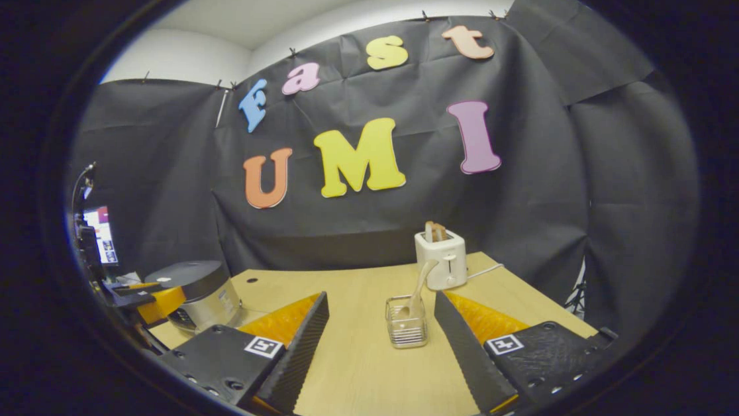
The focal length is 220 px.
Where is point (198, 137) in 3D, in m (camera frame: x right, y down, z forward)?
(-1.018, -0.488, 0.939)

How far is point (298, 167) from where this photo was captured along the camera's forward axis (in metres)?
0.913

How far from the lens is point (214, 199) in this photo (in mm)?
1043

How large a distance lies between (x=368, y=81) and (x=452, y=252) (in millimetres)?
830

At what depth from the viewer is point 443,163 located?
0.731m

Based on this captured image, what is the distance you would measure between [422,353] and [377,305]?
24.7 cm

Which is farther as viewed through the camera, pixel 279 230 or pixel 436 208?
pixel 279 230

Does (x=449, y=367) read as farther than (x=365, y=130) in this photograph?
No

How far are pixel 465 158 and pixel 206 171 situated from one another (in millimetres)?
1313

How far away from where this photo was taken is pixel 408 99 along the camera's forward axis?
760mm

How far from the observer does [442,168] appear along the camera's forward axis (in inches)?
28.95

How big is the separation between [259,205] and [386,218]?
629 mm

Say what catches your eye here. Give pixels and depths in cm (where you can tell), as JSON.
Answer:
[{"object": "holder", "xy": [406, 321], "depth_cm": 36.4}, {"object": "toaster", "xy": [443, 260]}, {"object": "rice cooker", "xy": [197, 294]}, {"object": "spoon", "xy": [418, 288]}]

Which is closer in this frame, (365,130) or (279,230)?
(365,130)

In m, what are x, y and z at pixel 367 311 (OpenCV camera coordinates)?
(-0.008, 0.307, 0.520)

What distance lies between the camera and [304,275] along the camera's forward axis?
86.8 cm

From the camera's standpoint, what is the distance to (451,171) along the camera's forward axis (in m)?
0.727

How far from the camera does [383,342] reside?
1.205 ft
